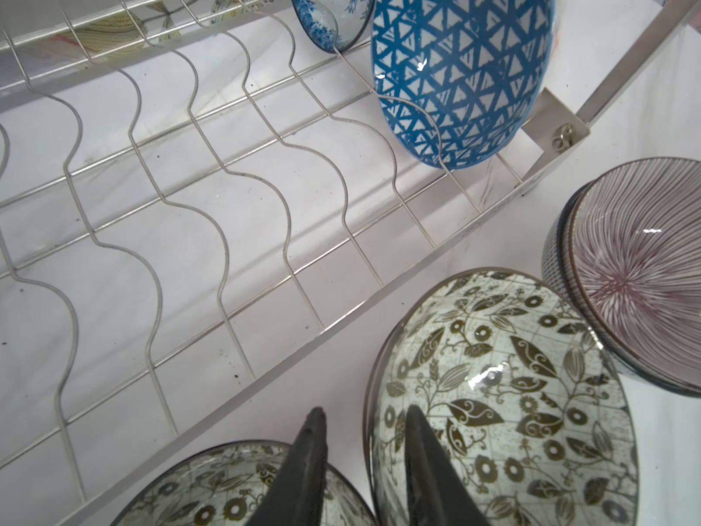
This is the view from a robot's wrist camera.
[request] Find the depth of the matching bowl at (204, 492). Report lengths in cm. Answer in a sentence.
[reply] The camera is 14.0cm from the matching bowl at (204, 492).
[request] farther from camera: the point at (420, 43) than the point at (443, 326)?
[reply] yes
[request] Am I right that the point at (446, 351) is closer to the camera than the point at (237, 292), or not?
[reply] yes
[request] At what distance from the camera does the point at (476, 65) appear? Report lengths in cm. Answer in a sentence.
[reply] Its depth is about 14.9cm.
[request] Estimate the real-world distance between the point at (446, 351) and the point at (412, 142). Report lengths in cm. Tell me briefly.
[reply] About 13.5cm, straight-line.
